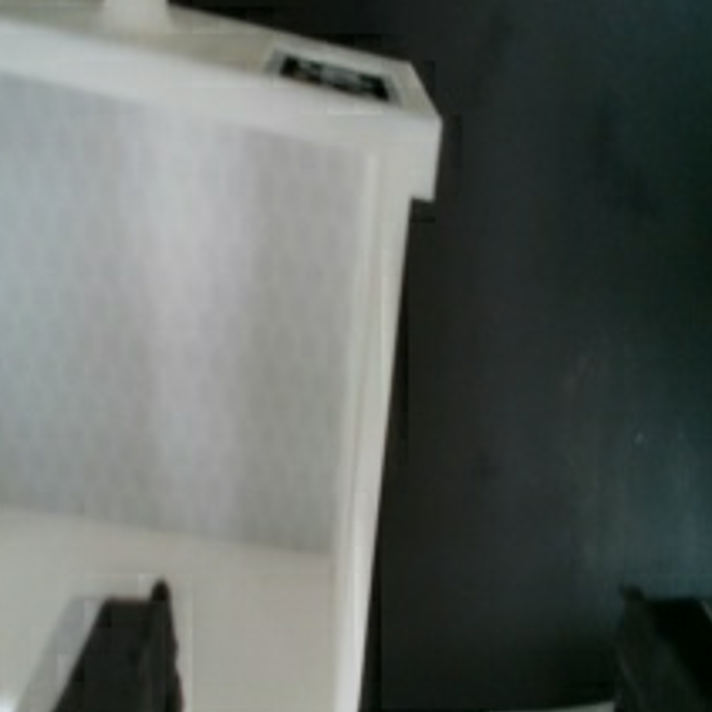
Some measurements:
How far is the point at (146, 204) from me, looking through this camera, in inches? Leave out the unit. 5.2
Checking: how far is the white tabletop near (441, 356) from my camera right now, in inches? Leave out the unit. Not found
Can you see the tray? (Y/N) Y
